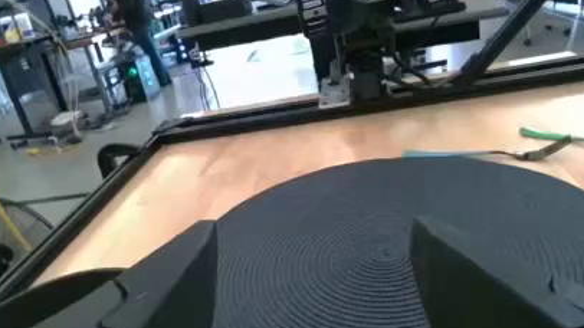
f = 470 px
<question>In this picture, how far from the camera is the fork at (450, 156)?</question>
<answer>53.9 cm</answer>
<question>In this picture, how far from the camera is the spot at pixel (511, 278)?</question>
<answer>7.5 cm</answer>
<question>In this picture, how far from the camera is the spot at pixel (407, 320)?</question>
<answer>32.2 cm</answer>
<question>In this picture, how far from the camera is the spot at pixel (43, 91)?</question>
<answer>463.2 cm</answer>
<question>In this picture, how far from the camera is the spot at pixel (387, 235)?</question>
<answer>41.8 cm</answer>
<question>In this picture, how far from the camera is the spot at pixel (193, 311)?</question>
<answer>8.3 cm</answer>
